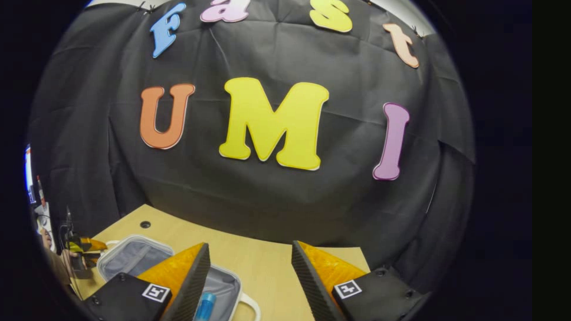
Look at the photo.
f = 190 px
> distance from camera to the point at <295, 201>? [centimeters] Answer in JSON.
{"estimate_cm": 67.4}
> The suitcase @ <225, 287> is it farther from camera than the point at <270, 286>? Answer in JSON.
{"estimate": false}
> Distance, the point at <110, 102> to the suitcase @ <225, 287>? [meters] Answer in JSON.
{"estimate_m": 1.102}
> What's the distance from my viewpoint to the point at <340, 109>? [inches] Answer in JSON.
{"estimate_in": 23.7}
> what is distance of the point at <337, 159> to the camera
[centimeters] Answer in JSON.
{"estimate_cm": 63.0}
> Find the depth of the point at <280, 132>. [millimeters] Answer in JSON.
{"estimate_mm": 630}
